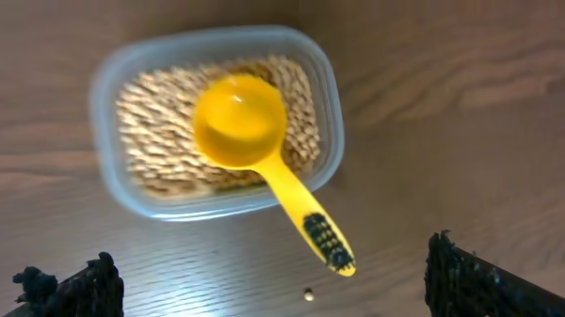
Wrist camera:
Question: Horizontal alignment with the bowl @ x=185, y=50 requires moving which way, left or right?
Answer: left

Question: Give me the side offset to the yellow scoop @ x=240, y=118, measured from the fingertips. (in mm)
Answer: left 17mm

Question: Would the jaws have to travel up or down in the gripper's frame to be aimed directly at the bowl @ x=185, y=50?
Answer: up

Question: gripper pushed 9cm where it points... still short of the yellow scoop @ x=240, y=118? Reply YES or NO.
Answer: YES

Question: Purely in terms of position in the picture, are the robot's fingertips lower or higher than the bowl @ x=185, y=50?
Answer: lower

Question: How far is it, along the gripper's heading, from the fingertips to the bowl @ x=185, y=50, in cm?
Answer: 14.4cm

